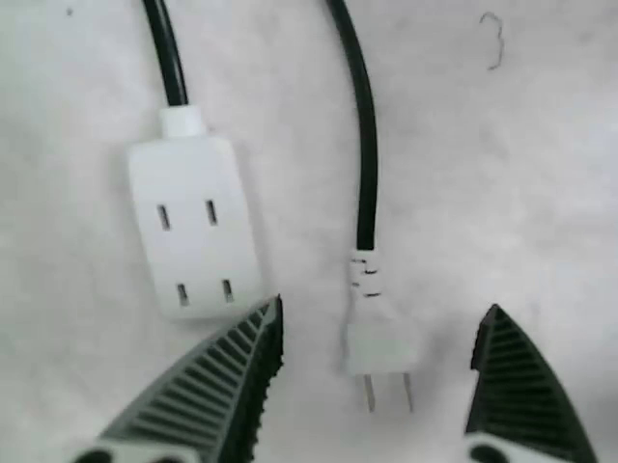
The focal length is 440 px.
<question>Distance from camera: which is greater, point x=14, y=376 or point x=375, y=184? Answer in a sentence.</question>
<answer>The farther one is point x=14, y=376.</answer>
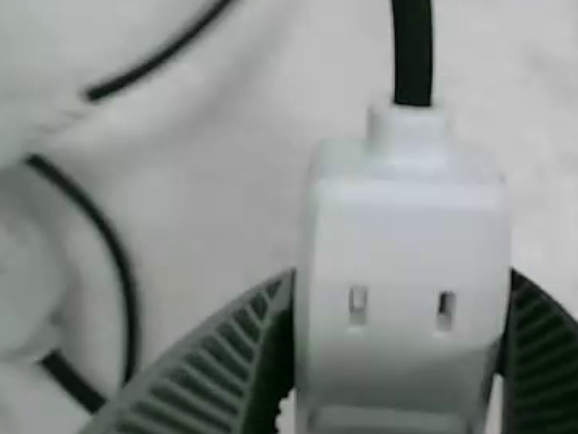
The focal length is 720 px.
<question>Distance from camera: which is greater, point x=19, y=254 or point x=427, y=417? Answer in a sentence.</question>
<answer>The farther one is point x=19, y=254.</answer>
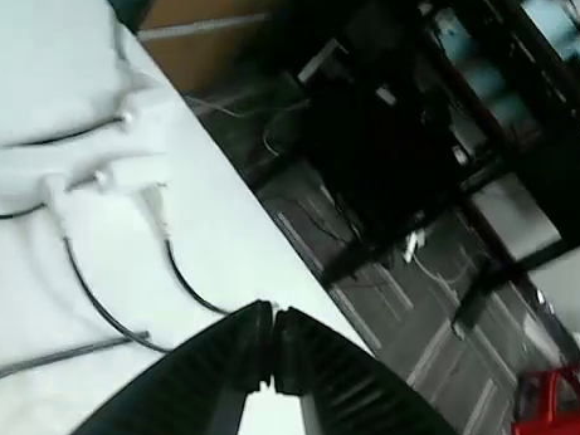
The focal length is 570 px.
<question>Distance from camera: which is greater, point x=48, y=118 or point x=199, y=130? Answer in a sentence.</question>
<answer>The farther one is point x=199, y=130.</answer>
